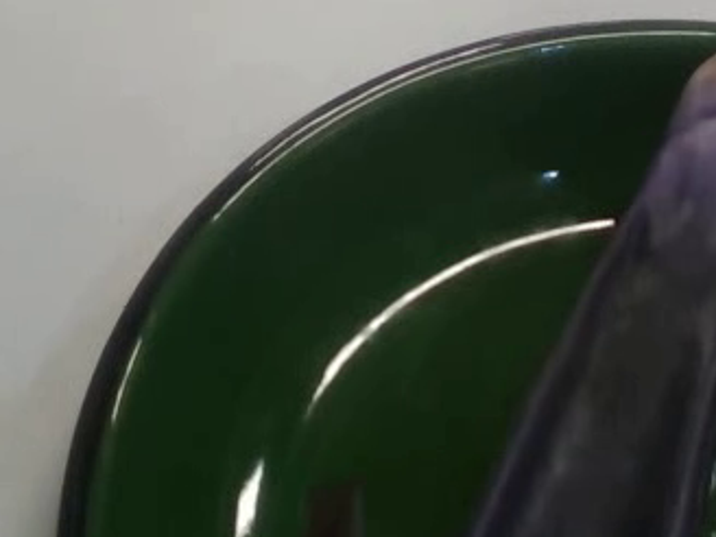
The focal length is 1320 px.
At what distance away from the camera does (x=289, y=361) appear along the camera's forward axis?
255 mm

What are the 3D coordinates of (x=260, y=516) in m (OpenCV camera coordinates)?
(-0.018, 0.045, 0.239)

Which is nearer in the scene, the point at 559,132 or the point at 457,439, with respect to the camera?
the point at 457,439

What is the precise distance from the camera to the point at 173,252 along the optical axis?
24.3 cm

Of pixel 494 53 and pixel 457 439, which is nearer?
pixel 457 439

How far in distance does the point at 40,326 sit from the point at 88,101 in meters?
0.065

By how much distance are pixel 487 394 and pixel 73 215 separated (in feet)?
0.328

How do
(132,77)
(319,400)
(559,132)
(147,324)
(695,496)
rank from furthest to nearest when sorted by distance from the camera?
(132,77)
(559,132)
(319,400)
(147,324)
(695,496)

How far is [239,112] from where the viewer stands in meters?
0.311

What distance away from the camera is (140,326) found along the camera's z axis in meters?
0.233

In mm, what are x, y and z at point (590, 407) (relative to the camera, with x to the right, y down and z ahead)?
(38, 23, 214)

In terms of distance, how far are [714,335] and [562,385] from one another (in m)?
0.030

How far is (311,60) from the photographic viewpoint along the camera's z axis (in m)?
0.322

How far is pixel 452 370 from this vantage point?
260mm

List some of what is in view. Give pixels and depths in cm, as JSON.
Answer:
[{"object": "eggplant", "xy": [642, 385], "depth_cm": 21.7}, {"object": "green plate", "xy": [317, 319], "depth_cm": 26.1}]

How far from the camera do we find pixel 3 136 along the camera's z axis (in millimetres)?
304

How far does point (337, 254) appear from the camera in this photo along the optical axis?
265 millimetres
